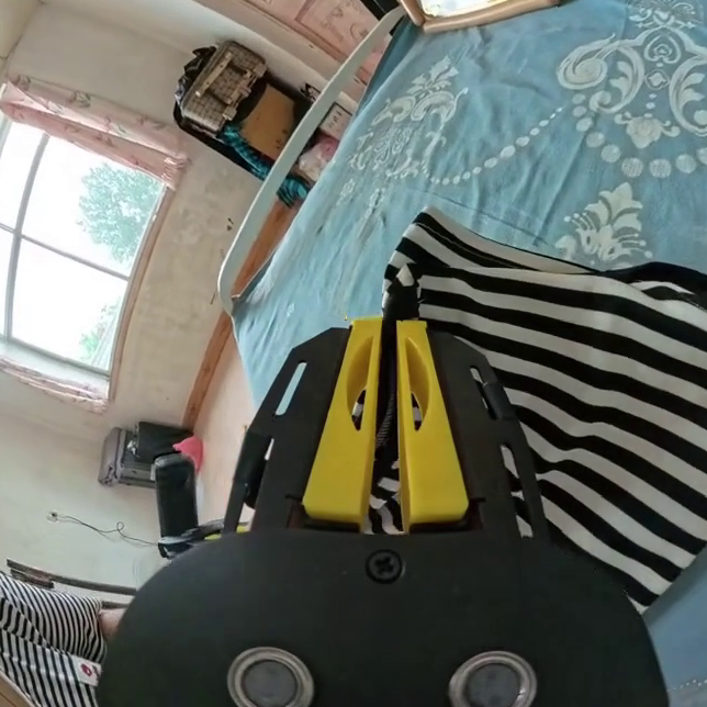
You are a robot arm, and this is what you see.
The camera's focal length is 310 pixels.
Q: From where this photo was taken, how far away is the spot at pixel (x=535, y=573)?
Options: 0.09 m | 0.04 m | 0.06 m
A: 0.04 m
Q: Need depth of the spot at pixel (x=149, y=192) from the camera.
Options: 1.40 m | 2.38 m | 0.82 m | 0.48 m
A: 2.38 m
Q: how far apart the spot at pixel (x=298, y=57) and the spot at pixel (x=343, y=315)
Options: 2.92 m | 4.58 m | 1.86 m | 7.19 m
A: 1.86 m
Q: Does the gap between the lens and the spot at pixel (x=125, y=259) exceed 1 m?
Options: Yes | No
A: Yes
